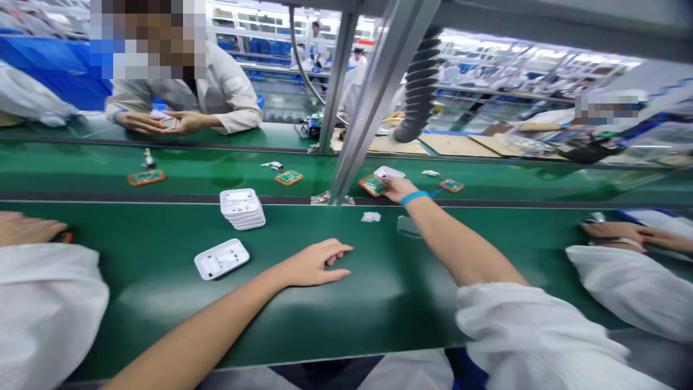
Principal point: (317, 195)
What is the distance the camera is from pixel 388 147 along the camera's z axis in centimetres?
71.9

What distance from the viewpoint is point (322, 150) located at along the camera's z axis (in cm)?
67.0

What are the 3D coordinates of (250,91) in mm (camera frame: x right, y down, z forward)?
(-301, -619, 762)

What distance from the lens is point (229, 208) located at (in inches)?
13.58

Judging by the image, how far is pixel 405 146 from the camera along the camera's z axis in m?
0.76

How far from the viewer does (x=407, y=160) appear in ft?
2.69

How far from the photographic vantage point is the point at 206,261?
12.57 inches

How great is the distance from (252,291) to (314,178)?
67.3 cm

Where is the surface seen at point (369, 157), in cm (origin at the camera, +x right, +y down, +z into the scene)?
(25.8, -24.7, 83.2)

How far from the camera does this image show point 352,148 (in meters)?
0.30

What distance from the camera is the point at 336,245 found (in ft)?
1.07

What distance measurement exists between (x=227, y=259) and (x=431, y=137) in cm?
119.7

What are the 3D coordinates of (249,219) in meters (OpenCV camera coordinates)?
(-0.142, 0.065, 0.359)

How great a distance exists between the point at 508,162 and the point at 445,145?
349 millimetres

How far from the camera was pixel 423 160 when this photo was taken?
83.0 cm

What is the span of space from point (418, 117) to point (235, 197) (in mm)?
577
